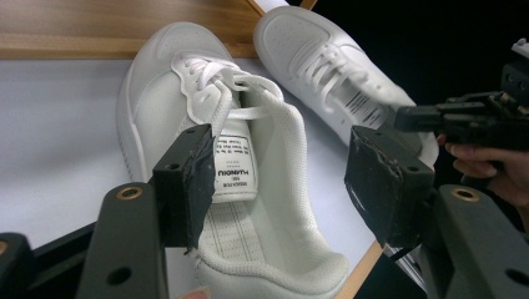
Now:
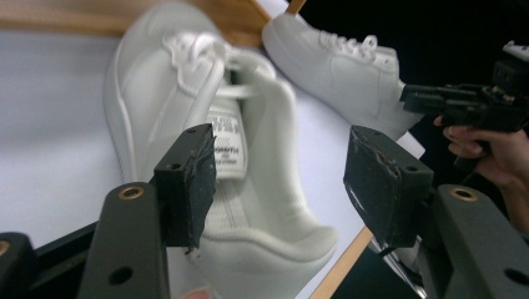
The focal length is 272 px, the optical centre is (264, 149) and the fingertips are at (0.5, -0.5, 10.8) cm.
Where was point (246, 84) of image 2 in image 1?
[255, 105]
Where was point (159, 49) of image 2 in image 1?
[168, 74]
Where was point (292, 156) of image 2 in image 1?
[301, 177]
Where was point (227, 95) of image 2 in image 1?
[236, 117]
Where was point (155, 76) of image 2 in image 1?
[165, 101]
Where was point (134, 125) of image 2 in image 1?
[146, 149]
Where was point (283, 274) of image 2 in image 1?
out of view
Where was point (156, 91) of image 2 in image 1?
[167, 116]
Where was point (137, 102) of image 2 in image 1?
[149, 127]
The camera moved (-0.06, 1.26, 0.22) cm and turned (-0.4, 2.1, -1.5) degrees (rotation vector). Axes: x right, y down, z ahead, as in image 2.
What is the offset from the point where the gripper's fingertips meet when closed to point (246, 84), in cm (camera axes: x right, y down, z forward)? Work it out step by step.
Match in image 1: (255, 105)
Lens distortion: small
Corrected for the turn = (255, 105) rotated by (0.4, -2.1, 1.5) degrees = (246, 103)
Disparity in y = 103 - 84 = 19 px
Pixels from centre = 103 - 149 = -46 px
Depth = (focal length * move down - pixels from centre * move ahead) / disparity = (272 * 1.26 - (-46) * 0.22) / 19 = (342.72 - (-10.12)) / 19 = 352.84 / 19 = 18.6 cm
Right of the camera = (x - centre x) * depth / focal length = (246 - 264) * 18.6 / 272 = -1.2 cm
Down from the camera = (y - centre y) * depth / focal length = (84 - 149) * 18.6 / 272 = -4.4 cm
Offset = (right, down, depth) - fingertips = (-1.2, -4.4, 18.6) - (0.5, -0.5, 10.8) = (-1.7, -3.9, 7.8) cm
Between the fingers? no
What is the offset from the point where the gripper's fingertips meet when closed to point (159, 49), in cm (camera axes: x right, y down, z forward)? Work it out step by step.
Match in image 1: (168, 74)
Lens distortion: small
Corrected for the turn = (168, 74) rotated by (0.4, -2.1, 1.5) degrees = (158, 68)
Disparity in y = 68 - 49 = 19 px
Pixels from centre = 68 - 149 = -81 px
Depth = (focal length * move down - pixels from centre * move ahead) / disparity = (272 * 1.26 - (-81) * 0.22) / 19 = (342.72 - (-17.82)) / 19 = 360.54 / 19 = 19.0 cm
Right of the camera = (x - centre x) * depth / focal length = (159 - 264) * 19.0 / 272 = -7.3 cm
Down from the camera = (y - centre y) * depth / focal length = (49 - 149) * 19.0 / 272 = -7.0 cm
Offset = (right, down, depth) - fingertips = (-7.3, -7.0, 19.0) - (0.5, -0.5, 10.8) = (-7.8, -6.5, 8.2) cm
Between the fingers? no
